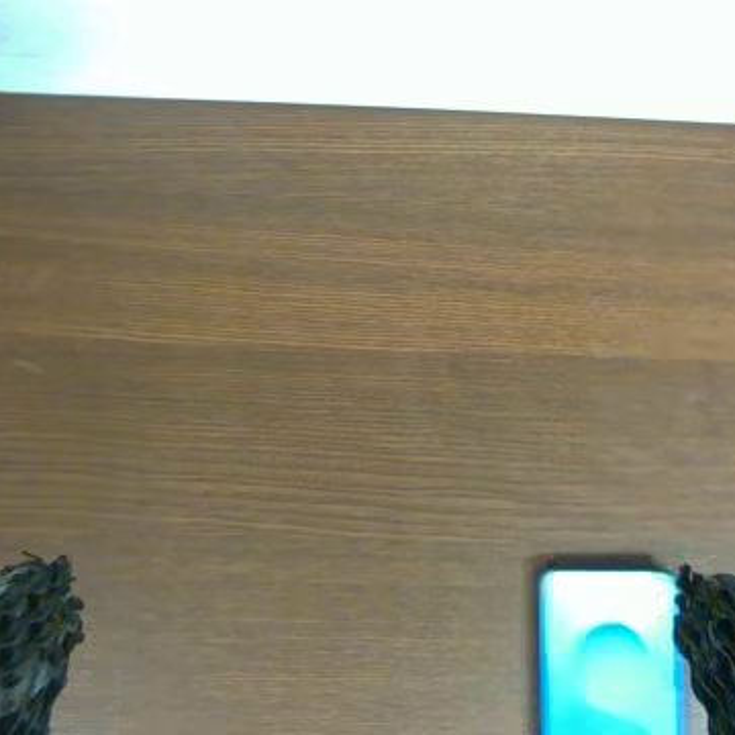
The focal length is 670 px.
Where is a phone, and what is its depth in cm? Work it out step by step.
Pixel: (609, 664)
Edge pixels: (535, 647), (674, 647)
Size in pixels = 674 − 535 = 139 px
True size ≈ 7.4 cm
Depth = focal length × true size / size in pixels = 670 × 7.4 / 139 = 35.7 cm
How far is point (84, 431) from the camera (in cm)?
36.6
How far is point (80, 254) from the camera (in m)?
0.381
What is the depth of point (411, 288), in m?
0.386
